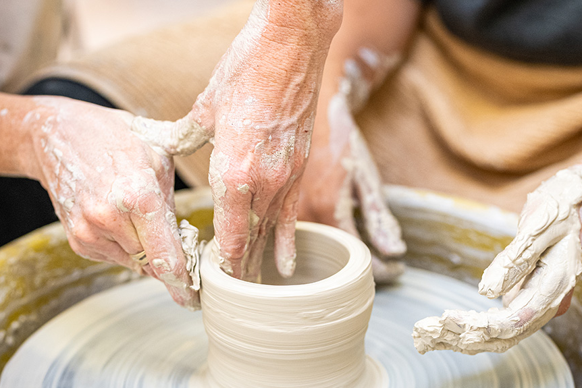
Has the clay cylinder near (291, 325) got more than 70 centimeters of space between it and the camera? nope
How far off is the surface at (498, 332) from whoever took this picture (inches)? 19.0 inches
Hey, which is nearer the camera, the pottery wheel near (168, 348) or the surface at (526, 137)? the pottery wheel near (168, 348)
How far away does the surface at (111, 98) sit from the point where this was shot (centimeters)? 69.7 centimeters
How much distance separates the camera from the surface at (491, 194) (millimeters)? 712 millimeters
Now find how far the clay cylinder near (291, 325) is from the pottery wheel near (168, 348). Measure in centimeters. 13.0 centimeters
